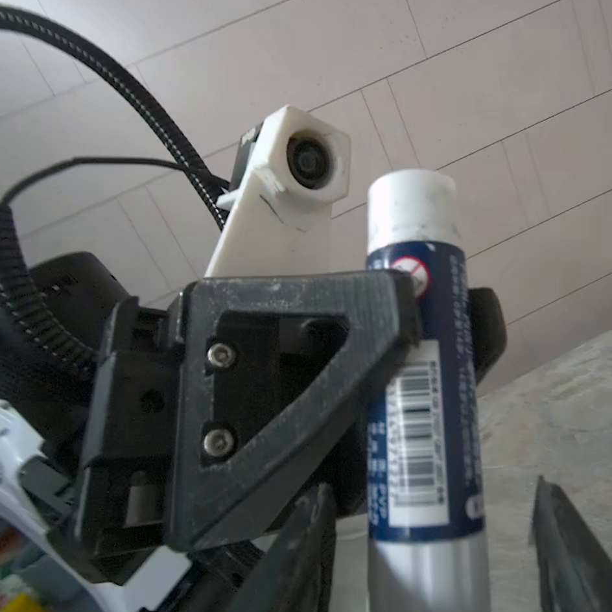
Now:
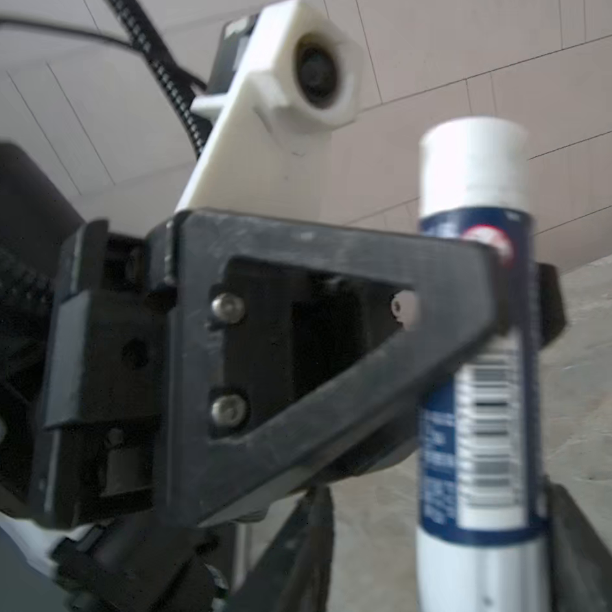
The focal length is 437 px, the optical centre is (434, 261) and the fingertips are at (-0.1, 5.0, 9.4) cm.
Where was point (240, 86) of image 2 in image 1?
[247, 180]
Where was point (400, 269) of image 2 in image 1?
[337, 301]
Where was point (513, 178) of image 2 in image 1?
[433, 216]
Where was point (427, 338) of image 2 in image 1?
[355, 355]
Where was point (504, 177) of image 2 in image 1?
[424, 216]
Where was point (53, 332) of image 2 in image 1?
[93, 390]
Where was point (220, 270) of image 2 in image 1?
[214, 325]
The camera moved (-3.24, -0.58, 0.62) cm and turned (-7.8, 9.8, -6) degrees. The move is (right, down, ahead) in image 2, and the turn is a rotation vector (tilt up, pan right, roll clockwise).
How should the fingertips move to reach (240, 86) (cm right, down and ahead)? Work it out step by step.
Same point in image 1: (247, 180)
Lens distortion: small
With the camera's turn undone = (247, 180) rotated by (7.8, -9.8, 6) degrees = (155, 79)
Shift in x = 155 - 240 = -85 px
Pixels from centre = 155 - 434 = -279 px
Depth = (focal length * move right - pixels from centre * move ahead) / shift = (437 * (-3.24) - (-279) * 0.62) / (-85) = (-1415.88 - (-172.98)) / (-85) = -1242.9 / (-85) = 14.6 cm
Right of the camera: about -6.5 cm
Down from the camera: about -5.5 cm
From the fingertips = (right, down, depth) - fingertips = (-6.5, -5.5, 14.6) - (-0.1, 5.0, 9.4) = (-6.4, -10.5, 5.2) cm
Between the fingers? no
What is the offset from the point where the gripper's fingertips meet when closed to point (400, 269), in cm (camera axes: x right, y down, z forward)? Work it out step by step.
Same point in image 1: (337, 301)
Lens distortion: small
With the camera's turn undone = (337, 301) rotated by (7.8, -9.8, 6) degrees = (254, 227)
Shift in x = 254 - 400 = -146 px
Pixels from centre = 254 - 434 = -180 px
Depth = (focal length * move right - pixels from centre * move ahead) / shift = (437 * (-3.24) - (-180) * 0.62) / (-146) = (-1415.88 - (-111.6)) / (-146) = -1304.28 / (-146) = 8.9 cm
Right of the camera = (x - centre x) * depth / focal length = (400 - 434) * 8.9 / 437 = -0.7 cm
Down from the camera = (y - centre y) * depth / focal length = (269 - 261) * 8.9 / 437 = 0.2 cm
From the fingertips = (right, down, depth) - fingertips = (-0.7, 0.2, 8.9) - (-0.1, 5.0, 9.4) = (-0.6, -4.8, -0.5) cm
Between the fingers? no
